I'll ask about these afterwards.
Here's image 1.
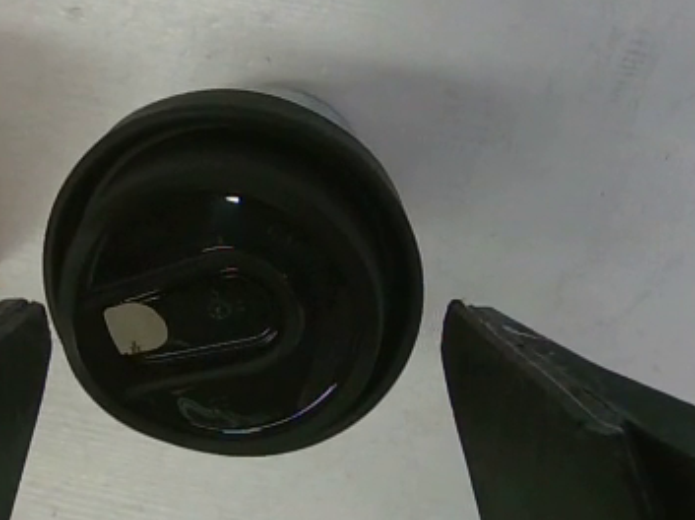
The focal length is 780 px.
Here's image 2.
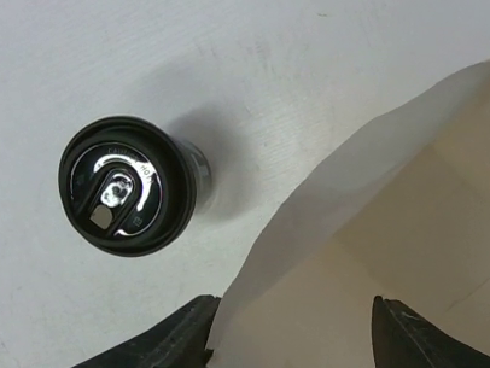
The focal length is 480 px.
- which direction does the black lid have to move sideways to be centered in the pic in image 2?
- Right.
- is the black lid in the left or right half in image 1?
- Left.
